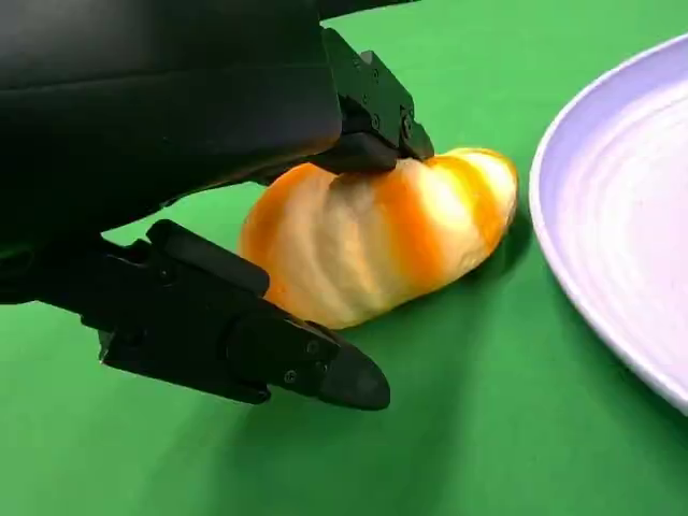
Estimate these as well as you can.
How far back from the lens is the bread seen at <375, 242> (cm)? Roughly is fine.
about 13 centimetres
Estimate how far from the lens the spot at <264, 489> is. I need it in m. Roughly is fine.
about 0.13 metres
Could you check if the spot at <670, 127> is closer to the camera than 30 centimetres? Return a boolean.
true
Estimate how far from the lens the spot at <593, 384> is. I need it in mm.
about 115 millimetres
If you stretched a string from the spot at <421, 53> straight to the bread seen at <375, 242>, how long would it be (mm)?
about 246 millimetres
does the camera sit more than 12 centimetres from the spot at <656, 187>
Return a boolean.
true
